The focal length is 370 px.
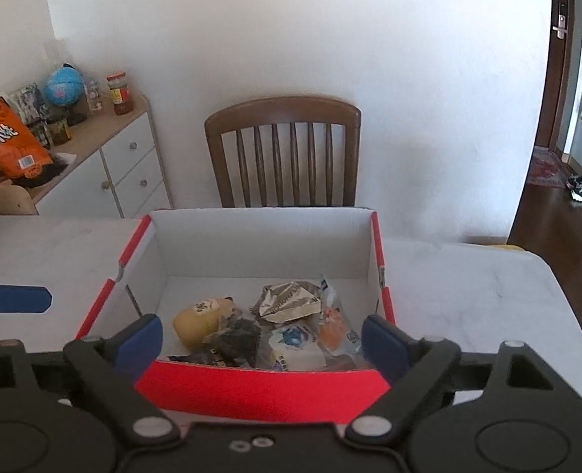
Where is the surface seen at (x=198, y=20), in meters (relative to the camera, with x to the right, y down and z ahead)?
(-0.259, -0.630, 0.929)

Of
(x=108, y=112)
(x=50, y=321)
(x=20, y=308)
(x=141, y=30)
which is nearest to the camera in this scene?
(x=20, y=308)

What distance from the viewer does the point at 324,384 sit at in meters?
0.265

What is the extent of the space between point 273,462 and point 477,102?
3.781 feet

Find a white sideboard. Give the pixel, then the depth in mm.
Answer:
[122, 172], 1003 mm

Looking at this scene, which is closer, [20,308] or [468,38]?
[20,308]

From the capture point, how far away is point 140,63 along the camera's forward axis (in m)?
1.028

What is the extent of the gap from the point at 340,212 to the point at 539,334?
0.296m

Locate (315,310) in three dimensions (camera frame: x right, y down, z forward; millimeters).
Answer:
(25, 74, 367)

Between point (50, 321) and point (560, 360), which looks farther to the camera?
point (50, 321)

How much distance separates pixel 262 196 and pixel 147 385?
3.016 ft

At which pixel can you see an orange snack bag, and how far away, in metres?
[5, 132], 0.576 metres

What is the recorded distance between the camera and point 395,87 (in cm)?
98.3

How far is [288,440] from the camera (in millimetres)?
55

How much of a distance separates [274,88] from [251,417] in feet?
3.087

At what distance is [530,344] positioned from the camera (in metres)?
0.367

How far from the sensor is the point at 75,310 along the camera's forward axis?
1.470 feet

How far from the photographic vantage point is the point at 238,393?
0.286 meters

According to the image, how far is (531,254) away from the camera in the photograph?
0.486m
